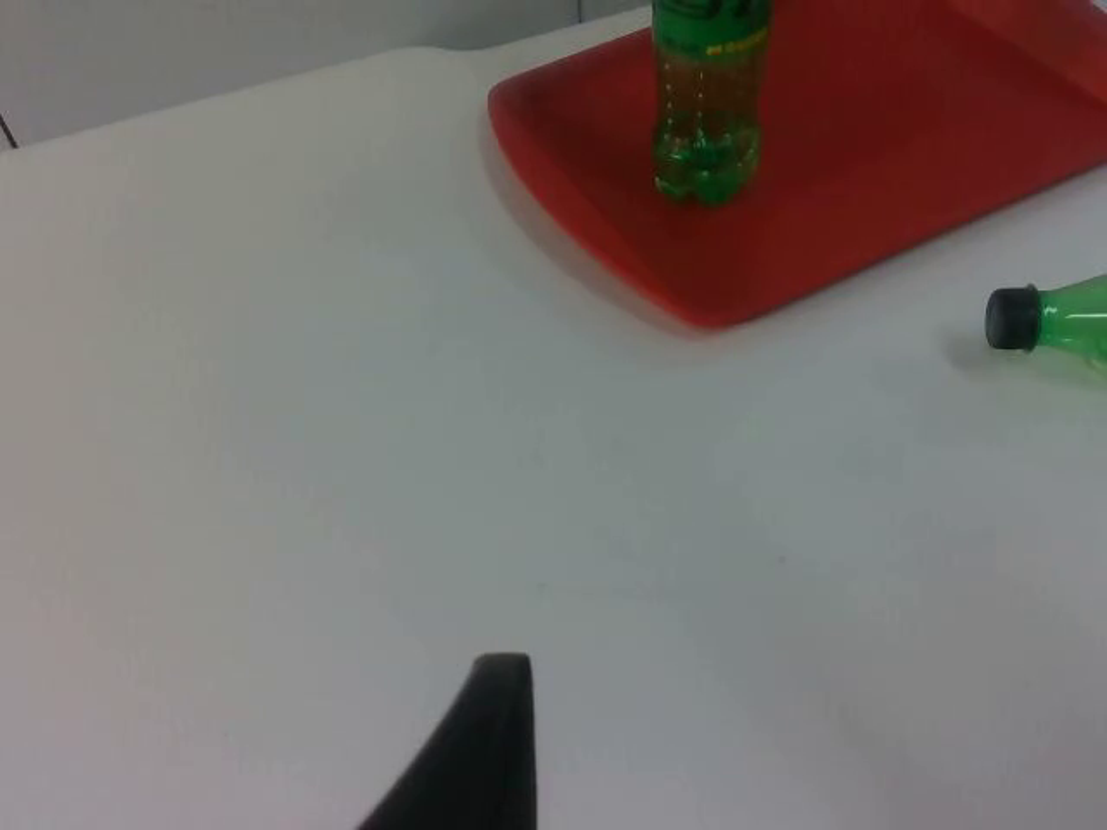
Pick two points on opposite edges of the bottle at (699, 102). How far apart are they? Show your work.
Real size ≈ 5.2 cm
Endpoints: (659, 102), (756, 102)
Size in the image = 756 − 659 = 97 px
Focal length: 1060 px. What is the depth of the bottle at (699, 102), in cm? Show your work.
Depth = focal length × real size ÷ size in the image = 1060 × 5.2 ÷ 97 = 56.8 cm
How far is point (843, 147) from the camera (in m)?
0.640
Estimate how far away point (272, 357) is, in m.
0.557
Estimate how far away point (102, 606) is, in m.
0.465
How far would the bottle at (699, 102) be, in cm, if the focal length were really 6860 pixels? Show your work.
Depth = focal length × real size ÷ size in the image = 6860 × 5.2 ÷ 97 = 367.8 cm
